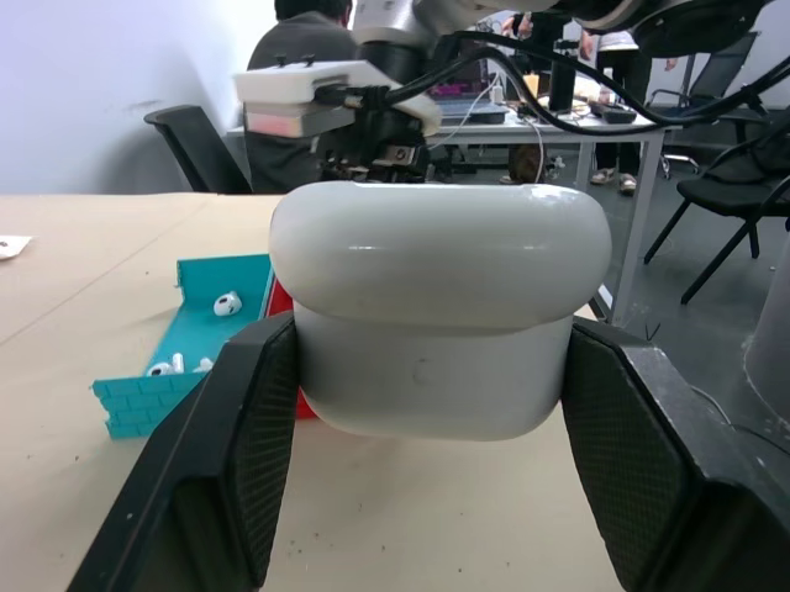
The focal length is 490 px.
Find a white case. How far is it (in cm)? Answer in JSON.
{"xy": [438, 310], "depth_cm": 7.6}
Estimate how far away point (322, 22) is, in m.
1.000
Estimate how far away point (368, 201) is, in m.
0.077
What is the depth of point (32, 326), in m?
0.442
